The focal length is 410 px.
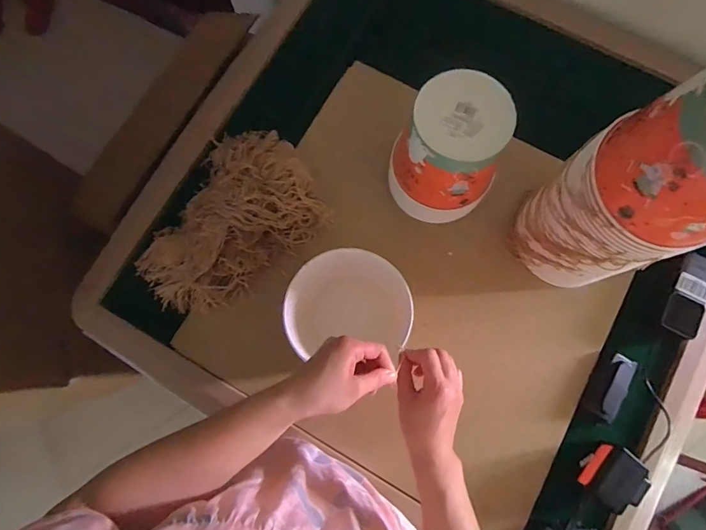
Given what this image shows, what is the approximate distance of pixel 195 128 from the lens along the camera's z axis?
2.372 feet

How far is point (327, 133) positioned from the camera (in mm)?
734

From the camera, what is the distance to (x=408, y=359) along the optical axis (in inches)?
19.16

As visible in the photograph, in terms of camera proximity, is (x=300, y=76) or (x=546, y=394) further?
(x=300, y=76)

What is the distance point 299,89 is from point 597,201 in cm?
50.9

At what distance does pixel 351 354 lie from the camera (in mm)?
398

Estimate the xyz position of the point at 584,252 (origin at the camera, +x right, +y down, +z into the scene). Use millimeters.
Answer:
(292, -15, 520)

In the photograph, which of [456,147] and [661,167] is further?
[456,147]

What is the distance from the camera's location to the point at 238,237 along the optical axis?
0.63 metres

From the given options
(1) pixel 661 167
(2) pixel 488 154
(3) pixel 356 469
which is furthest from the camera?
(3) pixel 356 469

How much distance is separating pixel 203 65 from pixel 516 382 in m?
1.05

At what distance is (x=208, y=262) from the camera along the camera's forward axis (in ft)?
2.10

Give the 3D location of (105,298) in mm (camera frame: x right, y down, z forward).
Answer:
(-408, 56, 674)

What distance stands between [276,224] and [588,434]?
569 millimetres

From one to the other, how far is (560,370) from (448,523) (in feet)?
1.15

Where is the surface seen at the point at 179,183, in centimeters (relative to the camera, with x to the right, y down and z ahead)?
(-29.8, -13.9, 70.4)

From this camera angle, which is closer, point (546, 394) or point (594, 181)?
point (594, 181)

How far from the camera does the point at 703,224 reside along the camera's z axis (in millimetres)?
387

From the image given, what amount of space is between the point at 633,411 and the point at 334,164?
2.039ft

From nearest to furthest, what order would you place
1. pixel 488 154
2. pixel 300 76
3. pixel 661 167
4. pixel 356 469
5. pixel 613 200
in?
1. pixel 661 167
2. pixel 613 200
3. pixel 488 154
4. pixel 356 469
5. pixel 300 76

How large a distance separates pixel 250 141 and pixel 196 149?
0.10 metres

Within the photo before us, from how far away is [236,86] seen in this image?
29.41 inches

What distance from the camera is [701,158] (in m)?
0.34
